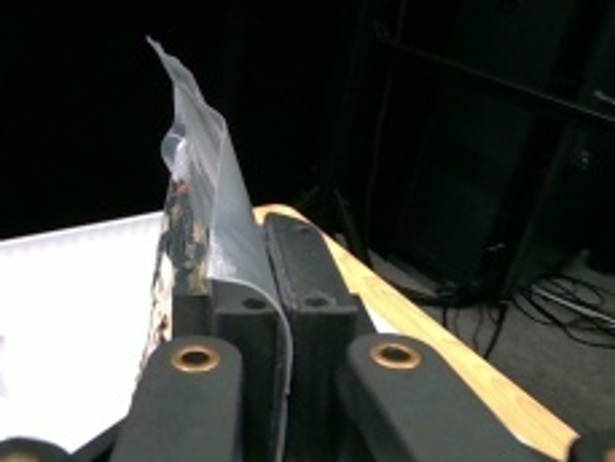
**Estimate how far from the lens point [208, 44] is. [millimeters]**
Approximately 1436 mm.

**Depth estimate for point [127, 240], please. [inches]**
Depth: 20.9 in.

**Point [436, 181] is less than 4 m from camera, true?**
yes

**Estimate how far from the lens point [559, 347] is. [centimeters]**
Somewhere near 182.0 cm.

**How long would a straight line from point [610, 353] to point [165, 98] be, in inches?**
Looks like 57.4 in.

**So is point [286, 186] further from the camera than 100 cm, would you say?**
yes

